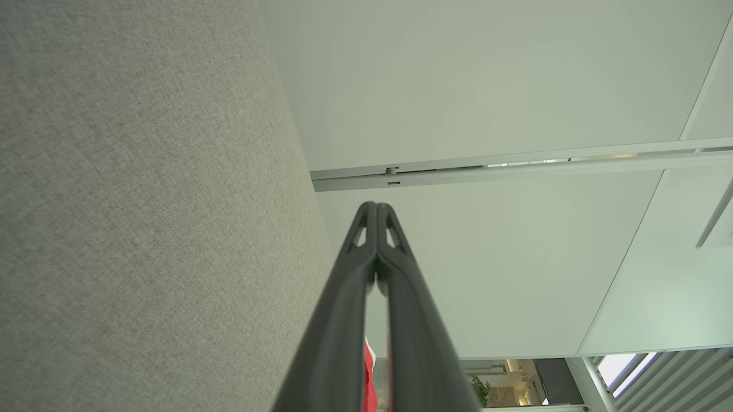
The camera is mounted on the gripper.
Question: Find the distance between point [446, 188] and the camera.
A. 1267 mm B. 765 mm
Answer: B. 765 mm

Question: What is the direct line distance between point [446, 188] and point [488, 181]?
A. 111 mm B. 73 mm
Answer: A. 111 mm

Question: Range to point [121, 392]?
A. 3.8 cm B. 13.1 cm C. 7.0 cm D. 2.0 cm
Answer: B. 13.1 cm

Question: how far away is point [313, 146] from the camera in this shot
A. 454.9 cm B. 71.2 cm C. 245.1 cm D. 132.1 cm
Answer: B. 71.2 cm

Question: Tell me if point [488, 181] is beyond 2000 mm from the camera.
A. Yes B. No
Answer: B. No

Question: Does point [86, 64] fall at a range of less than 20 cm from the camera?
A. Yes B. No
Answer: A. Yes

